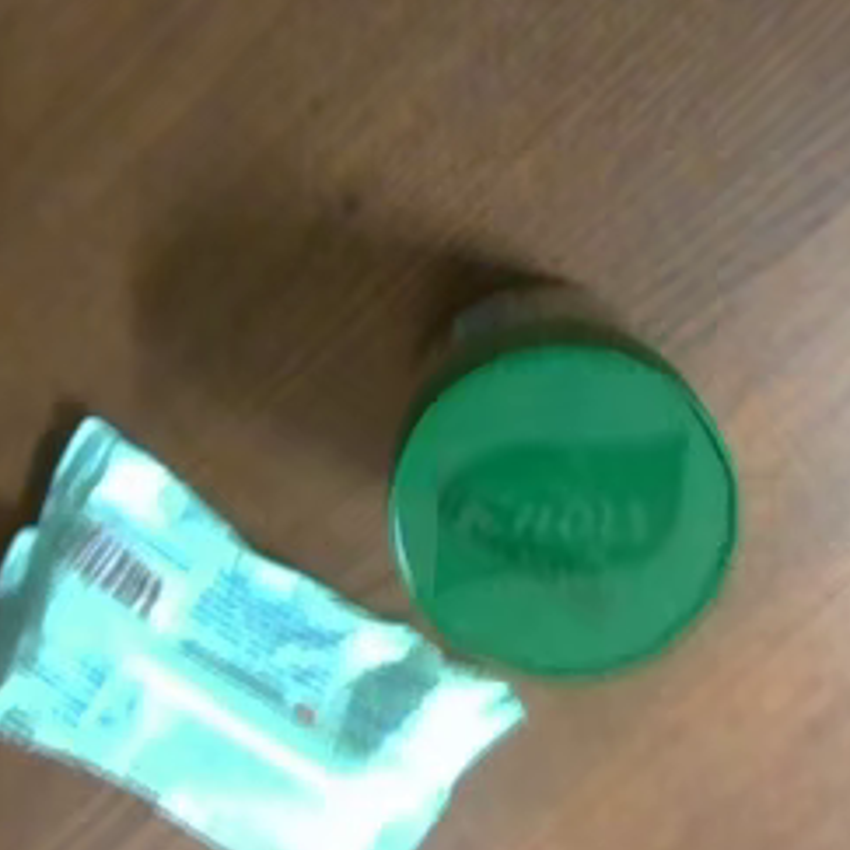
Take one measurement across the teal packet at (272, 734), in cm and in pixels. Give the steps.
Actual span ≈ 12.5 cm
Edges: (5, 559), (423, 833)
Apparent span = √((423 − 5)² + (833 − 559)²) = 500 px
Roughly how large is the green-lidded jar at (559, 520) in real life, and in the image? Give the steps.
Actual span ≈ 6.6 cm
Edges: (511, 667), (621, 335)
Apparent span = √((621 − 511)² + (667 − 335)²) = 350 px
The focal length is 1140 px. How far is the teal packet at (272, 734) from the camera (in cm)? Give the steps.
Distance = focal length × actual span / apparent span = 1140 × 12.5 / 500 = 28.5 cm
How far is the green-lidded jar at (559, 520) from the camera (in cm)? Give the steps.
Distance = focal length × actual span / apparent span = 1140 × 6.6 / 350 = 21.5 cm
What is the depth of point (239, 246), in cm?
28.2
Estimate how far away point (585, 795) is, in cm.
30.9
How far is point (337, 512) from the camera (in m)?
0.294
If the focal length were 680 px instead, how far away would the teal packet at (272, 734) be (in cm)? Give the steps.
Distance = focal length × actual span / apparent span = 680 × 12.5 / 500 = 17.0 cm
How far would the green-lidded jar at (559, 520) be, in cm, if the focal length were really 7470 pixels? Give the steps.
Distance = focal length × actual span / apparent span = 7470 × 6.6 / 350 = 140.9 cm
